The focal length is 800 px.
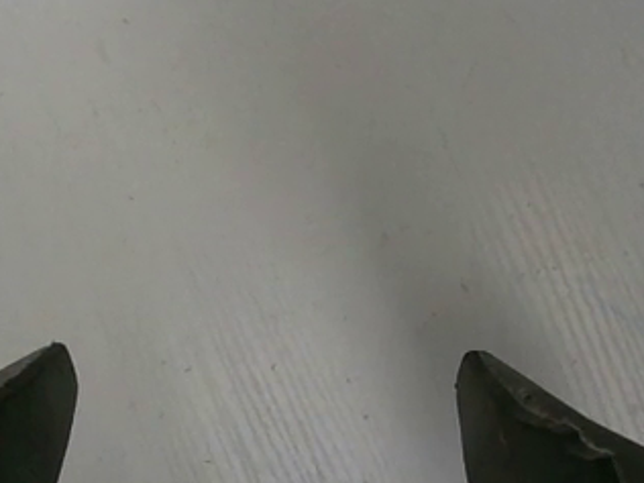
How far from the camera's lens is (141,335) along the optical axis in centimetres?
30.5

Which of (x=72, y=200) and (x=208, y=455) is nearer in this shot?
(x=208, y=455)

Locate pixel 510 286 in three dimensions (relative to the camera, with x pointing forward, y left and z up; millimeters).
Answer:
(276, -65, -16)

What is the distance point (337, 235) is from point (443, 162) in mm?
46

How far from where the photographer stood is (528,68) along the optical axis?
0.283 metres

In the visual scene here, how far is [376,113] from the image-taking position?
29.4 centimetres

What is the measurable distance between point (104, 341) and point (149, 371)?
0.074ft

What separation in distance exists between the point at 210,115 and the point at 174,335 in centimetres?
8.5

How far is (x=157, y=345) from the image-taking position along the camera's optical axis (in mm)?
303

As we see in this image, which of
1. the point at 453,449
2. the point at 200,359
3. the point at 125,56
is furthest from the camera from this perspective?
the point at 125,56

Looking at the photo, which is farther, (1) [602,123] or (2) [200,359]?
(2) [200,359]

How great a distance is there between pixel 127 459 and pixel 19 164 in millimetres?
128

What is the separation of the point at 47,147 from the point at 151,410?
0.376ft

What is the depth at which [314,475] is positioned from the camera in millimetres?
284

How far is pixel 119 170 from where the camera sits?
31.4 centimetres

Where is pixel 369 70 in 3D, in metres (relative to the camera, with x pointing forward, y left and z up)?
(0.296, -0.017, 0.062)

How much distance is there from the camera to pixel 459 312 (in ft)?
0.915

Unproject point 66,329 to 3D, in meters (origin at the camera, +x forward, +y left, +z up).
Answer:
(0.312, 0.101, -0.035)

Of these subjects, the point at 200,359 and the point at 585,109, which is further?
the point at 200,359

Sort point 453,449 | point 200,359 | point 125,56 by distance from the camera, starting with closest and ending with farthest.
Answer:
point 453,449 → point 200,359 → point 125,56

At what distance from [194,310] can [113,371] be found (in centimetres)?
4.1

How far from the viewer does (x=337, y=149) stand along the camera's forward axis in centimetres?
29.5

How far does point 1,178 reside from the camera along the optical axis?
32.6cm
